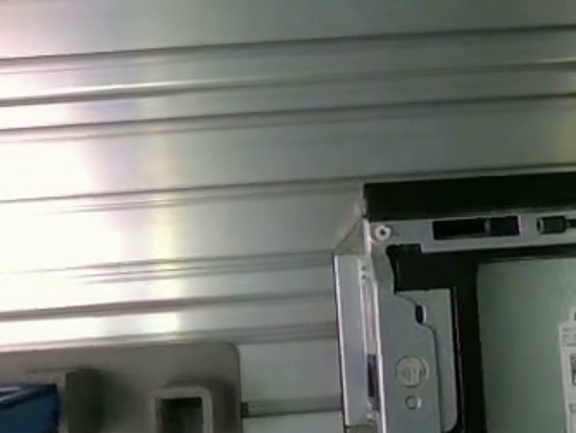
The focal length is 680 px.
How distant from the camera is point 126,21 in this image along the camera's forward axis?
39.3 centimetres

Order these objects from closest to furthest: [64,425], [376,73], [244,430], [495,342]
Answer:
[495,342] → [64,425] → [244,430] → [376,73]

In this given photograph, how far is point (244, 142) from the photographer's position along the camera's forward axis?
38.3 centimetres

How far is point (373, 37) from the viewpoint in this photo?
389 mm

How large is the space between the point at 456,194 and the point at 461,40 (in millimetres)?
209

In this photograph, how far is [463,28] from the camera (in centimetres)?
38.9

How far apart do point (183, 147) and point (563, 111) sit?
0.213 metres

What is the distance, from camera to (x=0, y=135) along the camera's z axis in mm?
385

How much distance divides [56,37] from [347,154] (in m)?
0.175

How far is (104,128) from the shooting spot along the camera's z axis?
0.385 meters

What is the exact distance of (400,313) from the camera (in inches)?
7.80

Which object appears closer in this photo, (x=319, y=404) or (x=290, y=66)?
(x=319, y=404)

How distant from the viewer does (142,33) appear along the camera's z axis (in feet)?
1.284

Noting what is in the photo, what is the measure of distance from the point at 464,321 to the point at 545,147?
213 mm

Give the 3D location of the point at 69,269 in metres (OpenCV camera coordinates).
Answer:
(-0.119, 0.030, 0.375)

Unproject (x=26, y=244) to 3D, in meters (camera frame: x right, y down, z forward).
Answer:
(-0.142, 0.016, 0.377)

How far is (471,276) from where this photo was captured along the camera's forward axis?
0.206 meters

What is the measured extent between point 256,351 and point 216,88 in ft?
0.480

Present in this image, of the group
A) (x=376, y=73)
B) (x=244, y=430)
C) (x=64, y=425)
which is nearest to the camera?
(x=64, y=425)

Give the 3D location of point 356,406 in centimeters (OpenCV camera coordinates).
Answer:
(3.6, 9.9, 35.0)

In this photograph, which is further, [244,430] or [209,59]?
[209,59]

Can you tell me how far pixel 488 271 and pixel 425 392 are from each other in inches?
1.77
